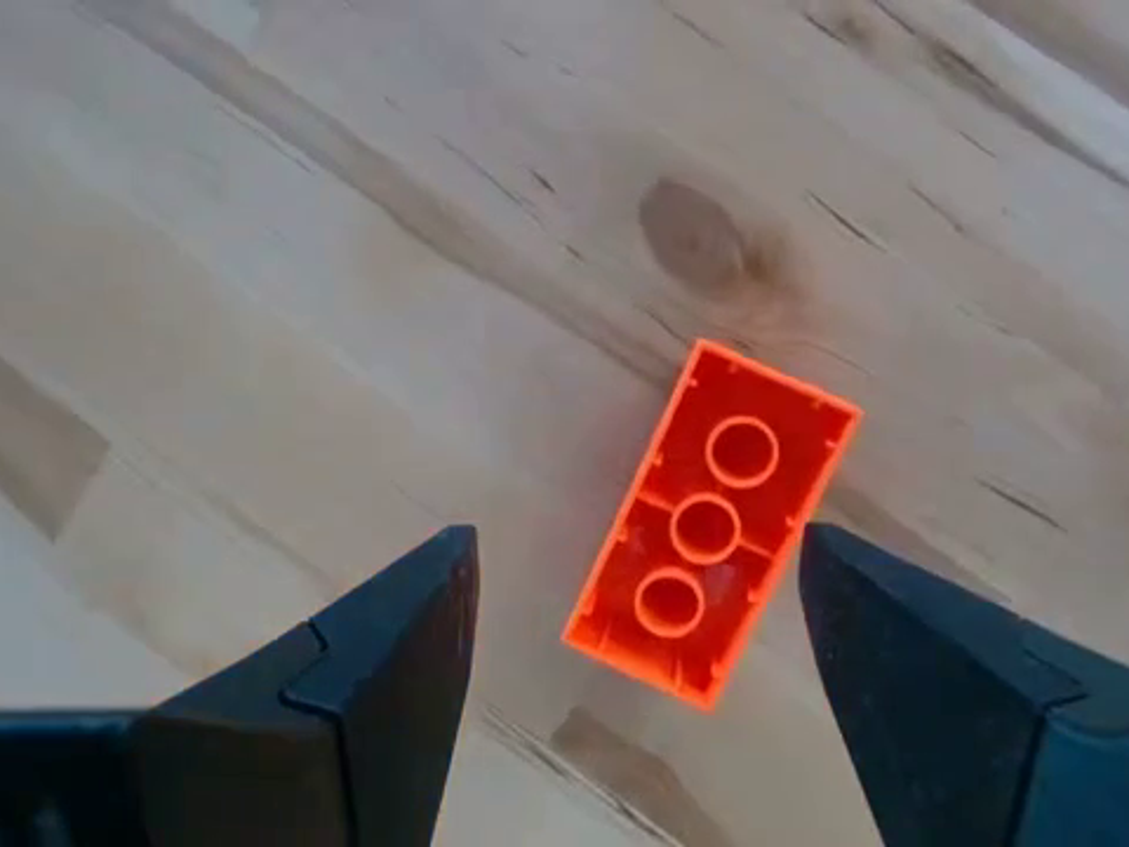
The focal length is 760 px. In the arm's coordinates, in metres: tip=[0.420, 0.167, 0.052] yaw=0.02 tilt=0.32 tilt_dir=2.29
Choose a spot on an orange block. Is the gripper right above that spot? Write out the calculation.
Orange block: pixel (713, 523)
Going straight down, the gripper lands at: (669, 500)
Offset right in the picture ≈ 0.008 m
Offset up in the picture ≈ -0.004 m
Picture right, in the arm's axes = (cos(yaw), sin(yaw)) = (cos(0.02), sin(0.02)) = (1.000, 0.020)
Picture up, in the arm's axes = (-sin(yaw), cos(yaw)) = (-0.020, 1.000)
Move = offset right × picture right + offset up × picture up = 0.008 × (1.000, 0.020) + (-0.004) × (-0.020, 1.000) = (0.008, -0.004) m
Goal = tip + move = (0.420, 0.167) + (0.008, -0.004) = (0.428, 0.163) m
Distance to move = √(0.008² + (-0.004)²) = 0.009 m
Lined up (within 0.02 m)? 0.009 < 0.02, so yes
